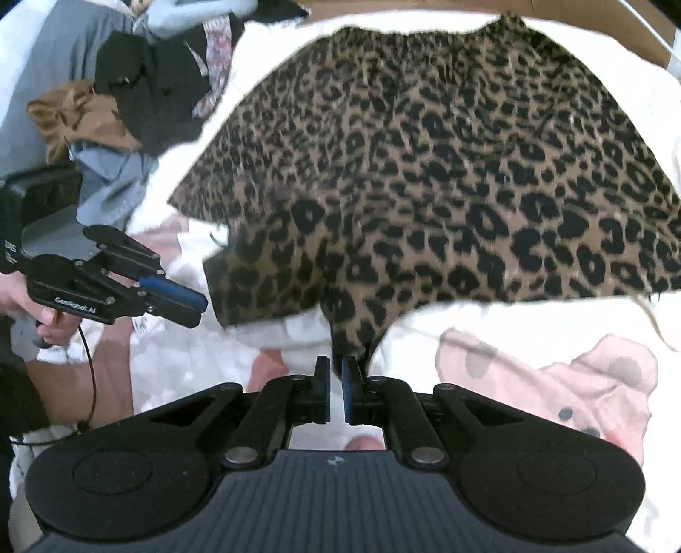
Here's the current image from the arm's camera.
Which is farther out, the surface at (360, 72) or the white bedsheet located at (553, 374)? The surface at (360, 72).
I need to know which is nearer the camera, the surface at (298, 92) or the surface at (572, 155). The surface at (572, 155).
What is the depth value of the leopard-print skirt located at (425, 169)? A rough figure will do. Around 256 millimeters.
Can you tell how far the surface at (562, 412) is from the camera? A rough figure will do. Around 167 millimeters.
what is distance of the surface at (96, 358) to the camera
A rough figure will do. Around 415 millimeters.
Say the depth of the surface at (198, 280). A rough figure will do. Around 348 millimeters.
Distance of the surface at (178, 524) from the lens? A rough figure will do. Around 34 millimeters.
